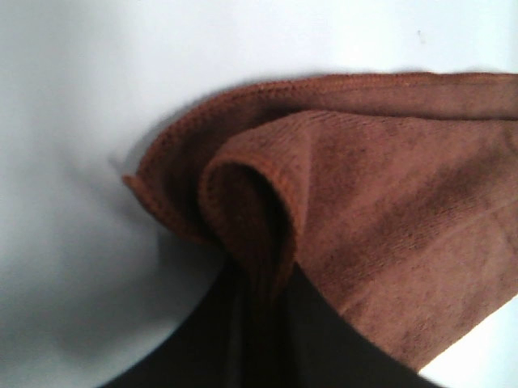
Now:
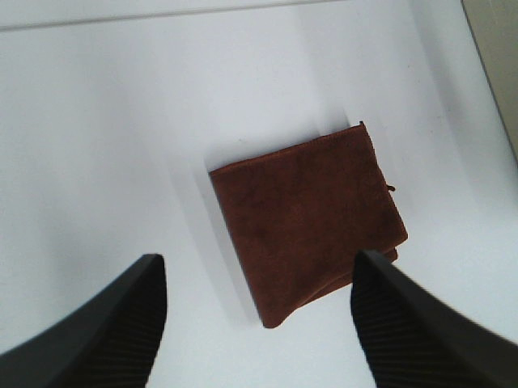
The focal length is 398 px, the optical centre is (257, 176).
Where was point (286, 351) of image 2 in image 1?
out of view
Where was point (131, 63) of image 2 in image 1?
out of view
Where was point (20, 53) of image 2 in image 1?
out of view
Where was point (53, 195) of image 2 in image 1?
out of view
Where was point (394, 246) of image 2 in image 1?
out of view
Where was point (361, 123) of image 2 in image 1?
out of view
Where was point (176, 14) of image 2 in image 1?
out of view
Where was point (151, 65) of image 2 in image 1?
out of view
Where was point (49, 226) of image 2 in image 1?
out of view
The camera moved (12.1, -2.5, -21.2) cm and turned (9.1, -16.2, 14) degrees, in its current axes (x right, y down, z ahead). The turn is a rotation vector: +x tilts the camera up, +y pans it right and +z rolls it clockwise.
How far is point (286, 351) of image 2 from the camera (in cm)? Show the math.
Match in image 1: out of view, so can't triangulate
Estimated depth ≈ 35.8 cm
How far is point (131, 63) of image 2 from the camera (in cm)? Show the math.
Match in image 1: out of view, so can't triangulate
Estimated depth ≈ 34.2 cm
